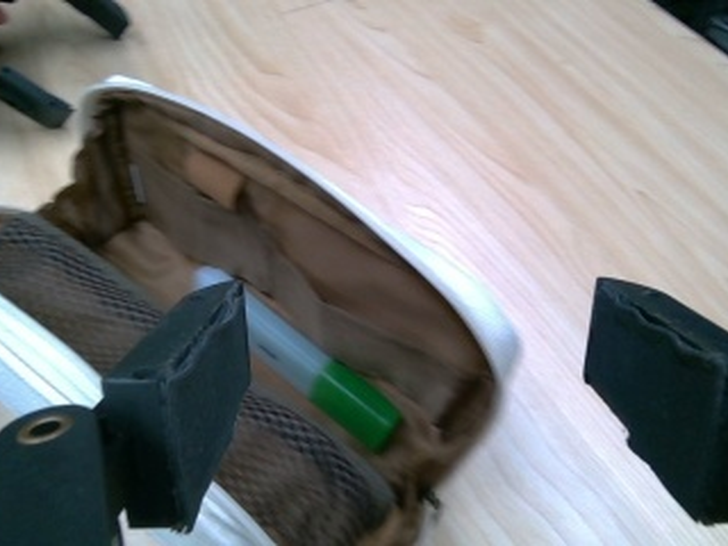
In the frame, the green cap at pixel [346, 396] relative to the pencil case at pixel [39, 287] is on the right.
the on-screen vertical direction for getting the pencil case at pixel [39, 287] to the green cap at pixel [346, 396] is down
